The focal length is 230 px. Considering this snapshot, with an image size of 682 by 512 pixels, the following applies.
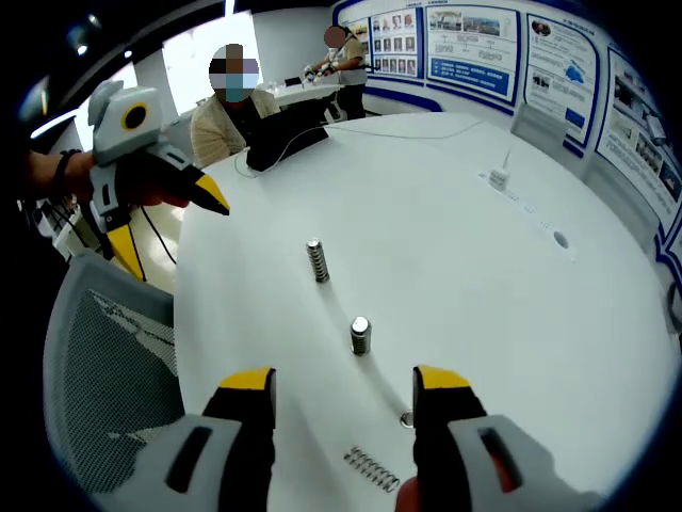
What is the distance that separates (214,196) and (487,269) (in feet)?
1.022

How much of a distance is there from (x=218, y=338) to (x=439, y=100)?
2.878 m

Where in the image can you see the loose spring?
(370,466)

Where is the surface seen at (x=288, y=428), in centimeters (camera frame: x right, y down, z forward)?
(-4.9, 14.0, 15.0)

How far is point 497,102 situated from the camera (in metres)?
1.310

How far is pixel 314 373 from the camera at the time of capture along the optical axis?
7.19 inches

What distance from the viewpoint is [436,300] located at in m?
0.220

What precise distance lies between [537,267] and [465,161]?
0.305 meters

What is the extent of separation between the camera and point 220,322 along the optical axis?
21.9cm

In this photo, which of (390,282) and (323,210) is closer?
(390,282)

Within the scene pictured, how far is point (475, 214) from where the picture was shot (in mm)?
301

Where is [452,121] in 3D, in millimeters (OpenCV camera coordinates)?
(410, -551, 660)

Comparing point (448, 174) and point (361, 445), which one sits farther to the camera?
point (448, 174)

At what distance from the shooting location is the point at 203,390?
0.551ft

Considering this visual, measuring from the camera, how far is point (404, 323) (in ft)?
0.681

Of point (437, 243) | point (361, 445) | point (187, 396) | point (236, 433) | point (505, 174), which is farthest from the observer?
point (505, 174)

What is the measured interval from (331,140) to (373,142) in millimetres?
111

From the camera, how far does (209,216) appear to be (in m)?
0.355
